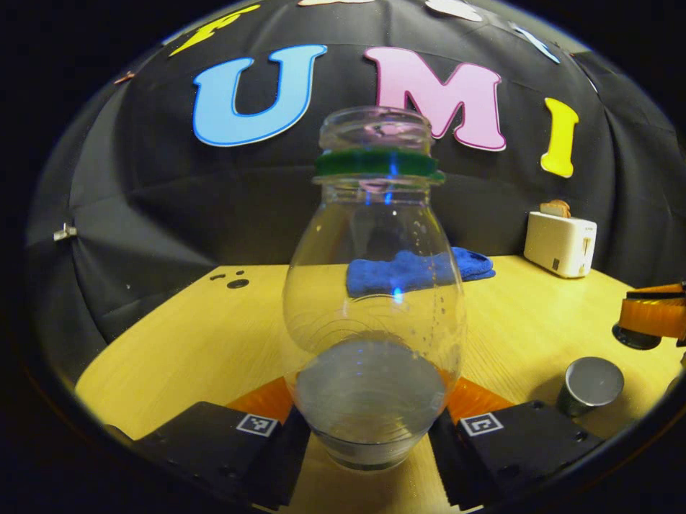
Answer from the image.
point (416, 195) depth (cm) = 7.4
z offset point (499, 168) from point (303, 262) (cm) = 35.4
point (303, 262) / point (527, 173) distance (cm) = 66.8
